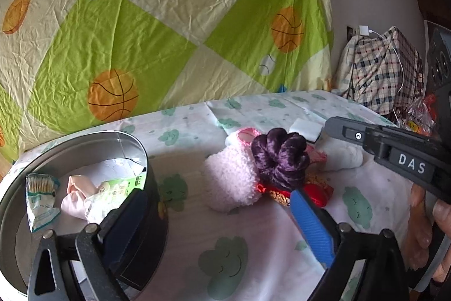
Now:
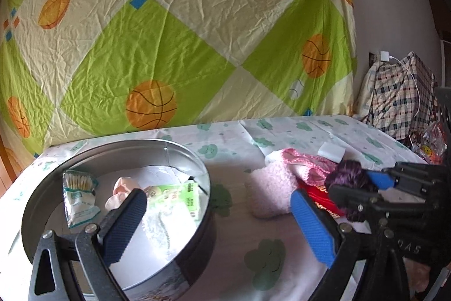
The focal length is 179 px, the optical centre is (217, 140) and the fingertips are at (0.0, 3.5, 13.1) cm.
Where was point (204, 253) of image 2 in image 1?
[152, 255]
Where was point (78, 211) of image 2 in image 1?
[37, 215]
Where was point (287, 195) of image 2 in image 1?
[245, 183]
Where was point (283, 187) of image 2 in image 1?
[240, 175]
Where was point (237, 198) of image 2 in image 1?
[194, 189]
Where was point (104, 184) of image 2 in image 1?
[64, 184]
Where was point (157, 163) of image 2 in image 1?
[113, 156]
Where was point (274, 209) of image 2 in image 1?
[230, 202]
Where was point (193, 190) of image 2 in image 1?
[140, 183]
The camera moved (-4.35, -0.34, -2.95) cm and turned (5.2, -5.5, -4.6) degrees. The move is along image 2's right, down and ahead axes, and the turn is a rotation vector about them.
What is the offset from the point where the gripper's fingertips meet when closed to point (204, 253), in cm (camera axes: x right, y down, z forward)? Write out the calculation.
Match in image 1: (152, 255)
Lens distortion: too large to triangulate
Estimated depth ≈ 14.6 cm
Right of the camera ≈ -1.2 cm
Down from the camera ≈ 10.8 cm
Offset = (right, down, depth) - fingertips = (-1.2, 10.8, 14.6) - (0.0, 3.5, 13.1) = (-1.2, 7.3, 1.5) cm
Between the fingers? no
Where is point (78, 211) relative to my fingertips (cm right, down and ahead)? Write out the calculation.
Match in image 1: (37, 215)
Lens distortion: too large to triangulate
Estimated depth ≈ 15.9 cm
Right of the camera ≈ -17.4 cm
Down from the camera ≈ 9.0 cm
Offset = (right, down, depth) - fingertips = (-17.4, 9.0, 15.9) - (0.0, 3.5, 13.1) = (-17.4, 5.5, 2.8) cm
Between the fingers? no
